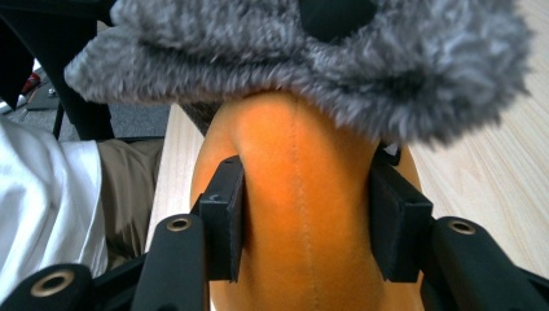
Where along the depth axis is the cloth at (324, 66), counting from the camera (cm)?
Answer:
The depth is 6.5 centimeters.
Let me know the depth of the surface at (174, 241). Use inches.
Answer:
2.4 inches, roughly.
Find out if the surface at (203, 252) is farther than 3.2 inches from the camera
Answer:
nope
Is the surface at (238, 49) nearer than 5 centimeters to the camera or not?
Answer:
nope
